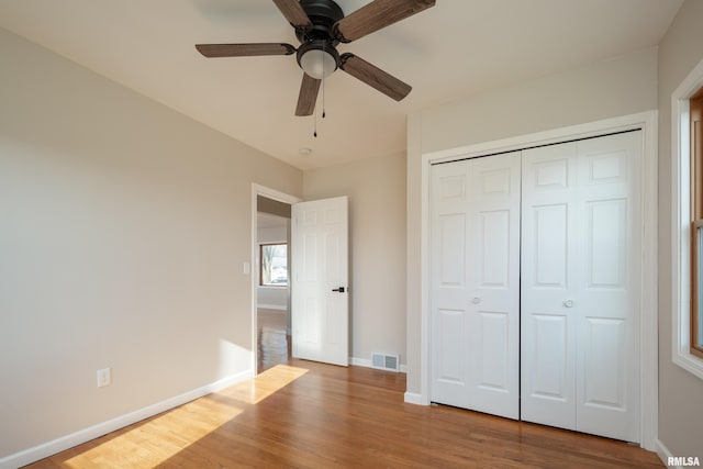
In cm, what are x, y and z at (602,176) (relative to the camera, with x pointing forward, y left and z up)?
(225, -175, 41)

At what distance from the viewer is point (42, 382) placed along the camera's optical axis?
200cm

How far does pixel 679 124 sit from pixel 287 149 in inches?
130

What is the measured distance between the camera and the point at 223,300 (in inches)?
128

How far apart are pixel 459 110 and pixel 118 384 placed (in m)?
3.42

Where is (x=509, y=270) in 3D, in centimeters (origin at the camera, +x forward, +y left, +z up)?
(253, -124, -28)

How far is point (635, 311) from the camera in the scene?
6.98 feet

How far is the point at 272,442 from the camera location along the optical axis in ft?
7.22

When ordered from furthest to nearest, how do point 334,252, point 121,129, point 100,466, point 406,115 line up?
point 334,252 > point 406,115 > point 121,129 > point 100,466

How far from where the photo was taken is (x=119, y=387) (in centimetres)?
238

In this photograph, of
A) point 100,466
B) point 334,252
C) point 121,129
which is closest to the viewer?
point 100,466

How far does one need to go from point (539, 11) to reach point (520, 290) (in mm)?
1830

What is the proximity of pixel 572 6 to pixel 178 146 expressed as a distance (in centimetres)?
301

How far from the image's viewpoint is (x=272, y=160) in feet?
13.1

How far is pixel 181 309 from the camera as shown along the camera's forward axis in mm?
2840

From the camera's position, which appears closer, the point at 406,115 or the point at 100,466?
the point at 100,466

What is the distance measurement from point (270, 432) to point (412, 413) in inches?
44.2

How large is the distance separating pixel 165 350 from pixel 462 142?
9.98 feet

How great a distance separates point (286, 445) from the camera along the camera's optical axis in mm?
2162

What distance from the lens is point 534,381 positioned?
7.93 ft

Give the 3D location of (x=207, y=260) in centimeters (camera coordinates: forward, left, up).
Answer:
(310, 139, -25)

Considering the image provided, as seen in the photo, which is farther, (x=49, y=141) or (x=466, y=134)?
(x=466, y=134)

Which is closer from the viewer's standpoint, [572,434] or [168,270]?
[572,434]
